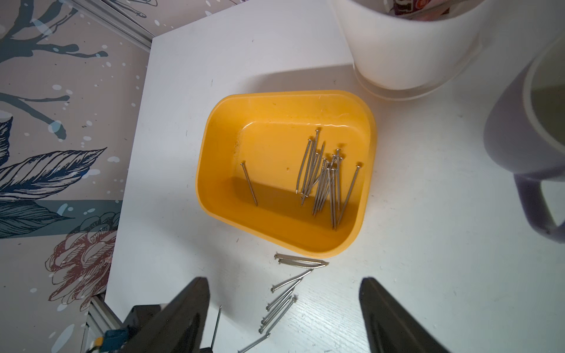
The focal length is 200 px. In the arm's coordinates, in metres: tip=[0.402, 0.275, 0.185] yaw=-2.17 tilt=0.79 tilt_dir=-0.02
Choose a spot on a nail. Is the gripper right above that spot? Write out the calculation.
Nail: pixel (242, 163)
Going straight down, the gripper lands at: (339, 250)
Gap right in the image ≈ -0.170 m
Gap up in the image ≈ 0.108 m
Image right, in the arm's axes = (cos(yaw), sin(yaw)) = (cos(-2.17), sin(-2.17)) = (-0.564, -0.826)
Image up, in the arm's axes = (-sin(yaw), cos(yaw)) = (0.826, -0.564)
Move = gap right · image right + gap up · image up = -0.170 · (-0.564, -0.826) + 0.108 · (0.826, -0.564) = (0.185, 0.080) m
Target = tip + move = (0.402, 0.275) + (0.185, 0.080) = (0.587, 0.355) m
Length of the move = √(0.185² + 0.080²) = 0.202 m
Lined up (within 0.02 m)? 0.202 ≥ 0.02, so no
